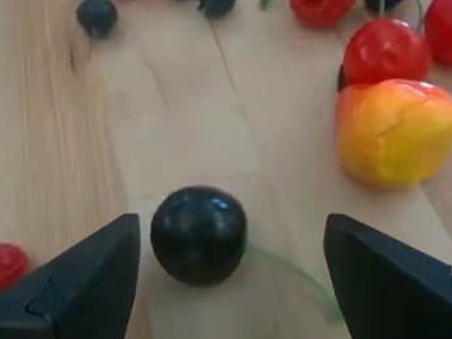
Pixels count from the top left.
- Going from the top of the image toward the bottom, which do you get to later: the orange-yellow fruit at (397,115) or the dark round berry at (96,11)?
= the orange-yellow fruit
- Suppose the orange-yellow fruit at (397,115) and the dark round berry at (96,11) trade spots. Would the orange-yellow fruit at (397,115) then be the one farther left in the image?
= yes
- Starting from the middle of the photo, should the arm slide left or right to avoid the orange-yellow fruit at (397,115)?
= left
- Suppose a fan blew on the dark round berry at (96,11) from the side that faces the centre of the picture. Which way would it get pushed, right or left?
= left
